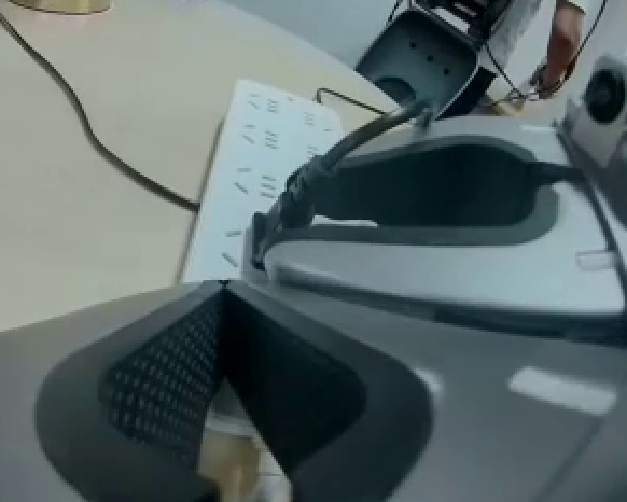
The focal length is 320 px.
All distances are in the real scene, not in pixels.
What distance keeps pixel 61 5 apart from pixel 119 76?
0.546 ft

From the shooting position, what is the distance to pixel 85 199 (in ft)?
0.444

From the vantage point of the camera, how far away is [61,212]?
0.125m

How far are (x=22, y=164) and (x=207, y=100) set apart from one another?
0.533 ft

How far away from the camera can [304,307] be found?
97 millimetres

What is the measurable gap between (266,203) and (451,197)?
0.266ft

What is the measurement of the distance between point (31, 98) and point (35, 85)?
0.060ft

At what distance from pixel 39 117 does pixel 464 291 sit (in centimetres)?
22.7

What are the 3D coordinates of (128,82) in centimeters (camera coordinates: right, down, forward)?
(-14.7, -12.8, 20.5)

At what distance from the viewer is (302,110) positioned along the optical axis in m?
0.223

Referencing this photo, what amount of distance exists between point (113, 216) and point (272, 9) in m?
1.618

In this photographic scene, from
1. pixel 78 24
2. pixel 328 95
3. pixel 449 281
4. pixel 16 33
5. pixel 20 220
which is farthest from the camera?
pixel 328 95

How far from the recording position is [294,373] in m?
0.084

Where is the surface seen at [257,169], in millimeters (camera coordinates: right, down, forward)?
(-29, -42, 166)

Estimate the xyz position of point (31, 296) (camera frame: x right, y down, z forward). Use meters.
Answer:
(-0.105, 0.027, 0.101)

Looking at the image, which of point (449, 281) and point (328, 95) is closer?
point (449, 281)

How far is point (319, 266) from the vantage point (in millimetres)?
96

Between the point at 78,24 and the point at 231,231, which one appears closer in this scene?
the point at 231,231

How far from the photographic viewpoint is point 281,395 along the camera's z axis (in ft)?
0.298

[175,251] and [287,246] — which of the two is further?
[175,251]

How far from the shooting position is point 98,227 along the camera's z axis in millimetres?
132

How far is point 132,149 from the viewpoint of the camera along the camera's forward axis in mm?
169

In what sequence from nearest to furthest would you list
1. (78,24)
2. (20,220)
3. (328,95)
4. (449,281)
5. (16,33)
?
(449,281), (20,220), (16,33), (78,24), (328,95)
